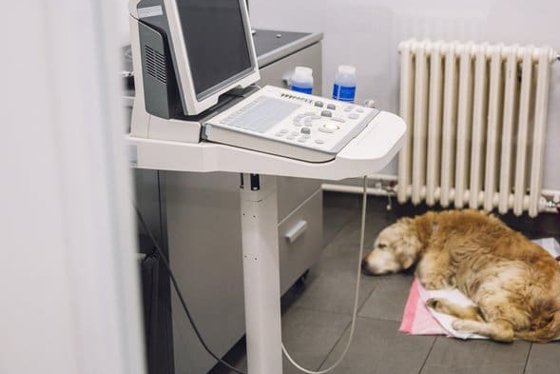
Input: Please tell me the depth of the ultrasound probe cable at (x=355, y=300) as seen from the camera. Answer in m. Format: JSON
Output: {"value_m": 3.83}
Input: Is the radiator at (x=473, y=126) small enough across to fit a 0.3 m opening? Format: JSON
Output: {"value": false}
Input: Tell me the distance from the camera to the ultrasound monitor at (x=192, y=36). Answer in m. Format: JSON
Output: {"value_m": 2.90}
